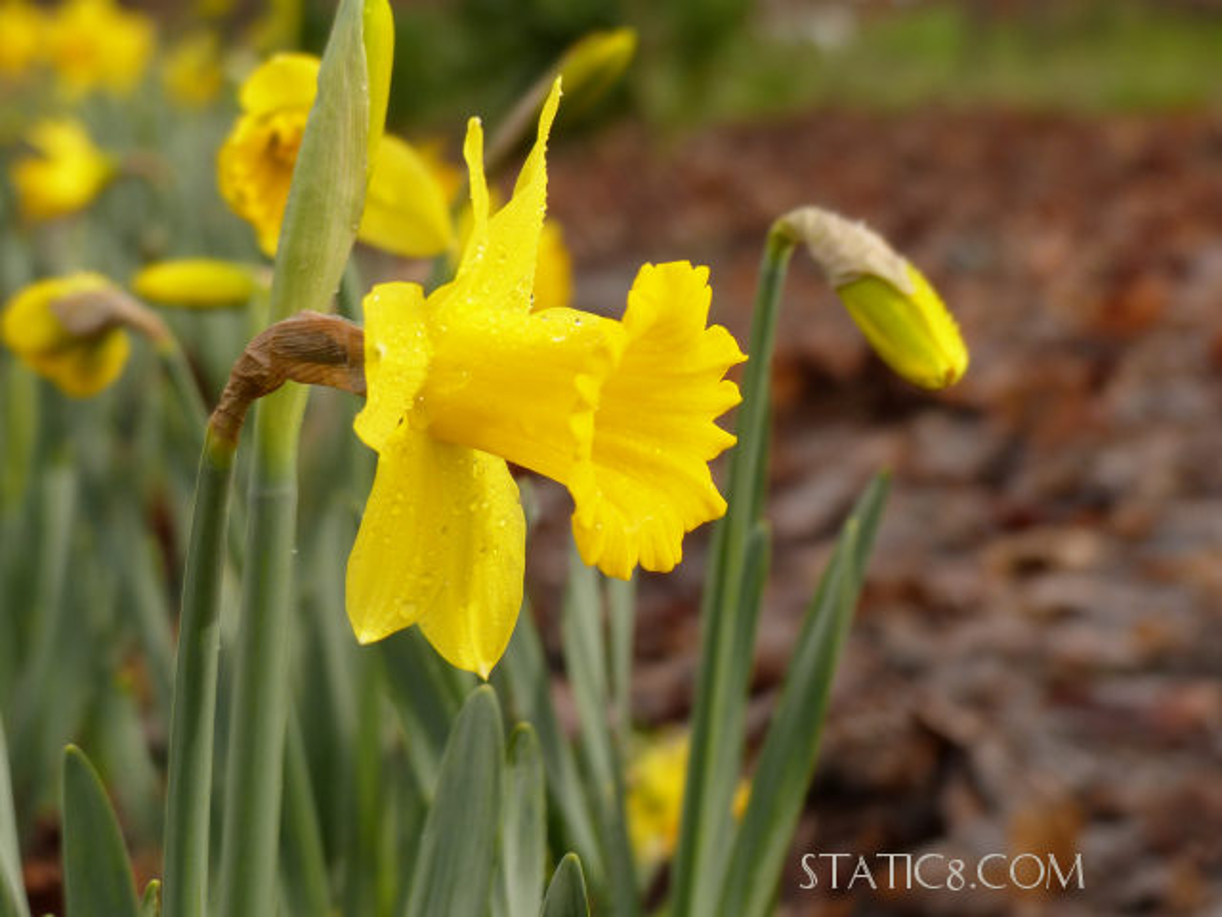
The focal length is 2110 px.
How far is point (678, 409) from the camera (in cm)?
26.1
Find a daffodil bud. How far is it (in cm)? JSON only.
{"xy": [883, 297], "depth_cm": 32.7}
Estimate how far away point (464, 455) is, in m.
0.264
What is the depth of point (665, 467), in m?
0.260
